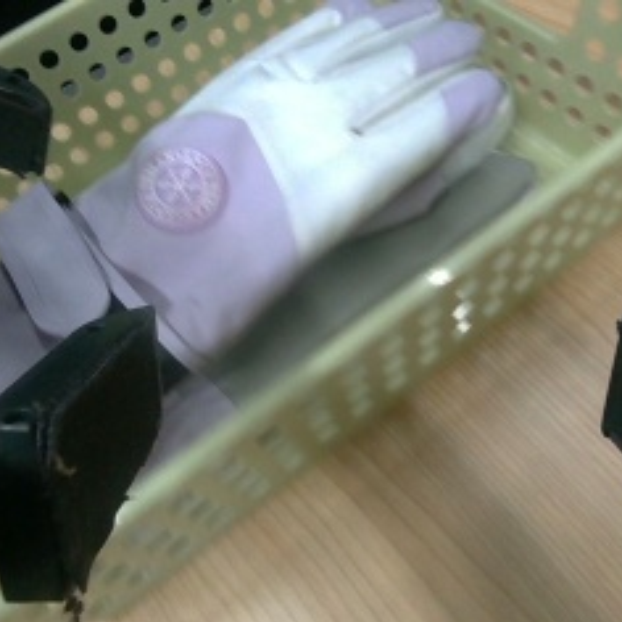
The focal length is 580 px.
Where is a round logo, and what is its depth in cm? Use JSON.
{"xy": [180, 191], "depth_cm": 19.1}
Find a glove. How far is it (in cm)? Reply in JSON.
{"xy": [351, 117], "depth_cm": 19.4}
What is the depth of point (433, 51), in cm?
21.5
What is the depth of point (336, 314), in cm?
20.6
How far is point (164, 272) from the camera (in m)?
0.186
